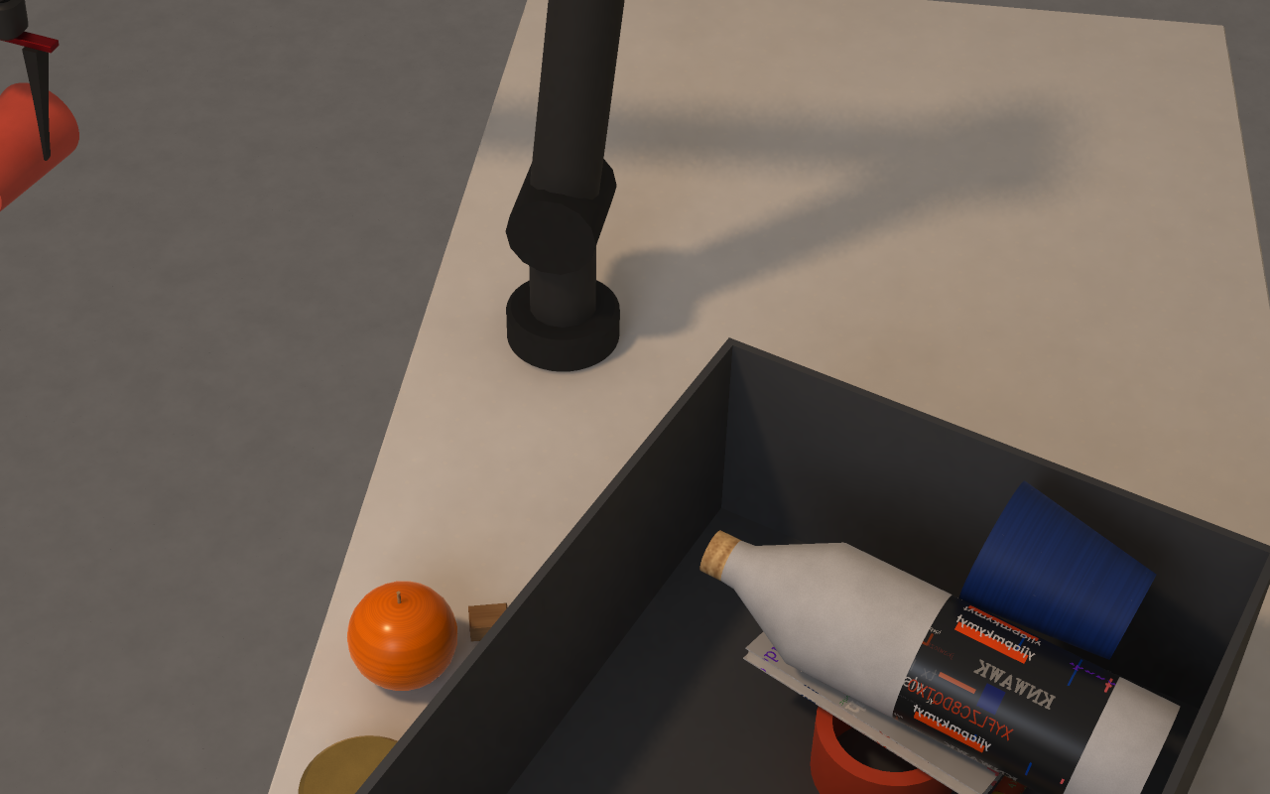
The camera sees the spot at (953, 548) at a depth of 1.38 m.
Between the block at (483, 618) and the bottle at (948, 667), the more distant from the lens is the block.
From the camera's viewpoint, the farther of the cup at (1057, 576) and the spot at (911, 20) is the spot at (911, 20).
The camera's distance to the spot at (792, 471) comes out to 1.42 m.
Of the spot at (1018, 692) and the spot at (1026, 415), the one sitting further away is the spot at (1026, 415).
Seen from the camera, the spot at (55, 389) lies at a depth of 2.87 m.
